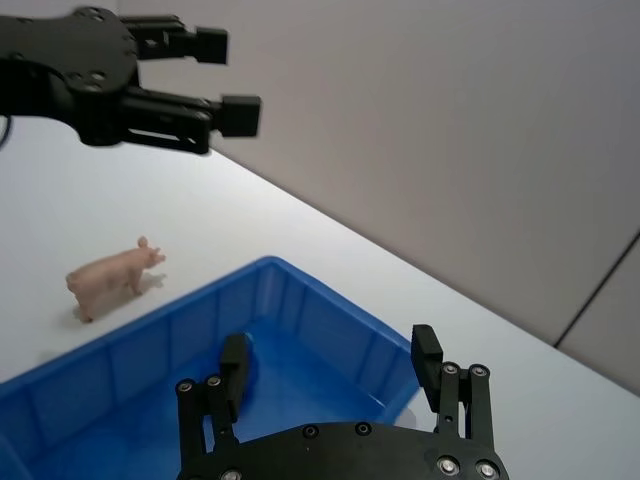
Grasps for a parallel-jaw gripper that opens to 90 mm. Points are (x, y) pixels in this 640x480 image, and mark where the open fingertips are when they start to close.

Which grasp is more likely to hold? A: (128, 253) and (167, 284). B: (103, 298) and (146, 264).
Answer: A

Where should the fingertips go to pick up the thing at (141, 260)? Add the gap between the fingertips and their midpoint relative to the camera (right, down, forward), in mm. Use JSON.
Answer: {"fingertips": [[63, 283], [118, 313]], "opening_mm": 67, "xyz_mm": [-207, 52, 356]}

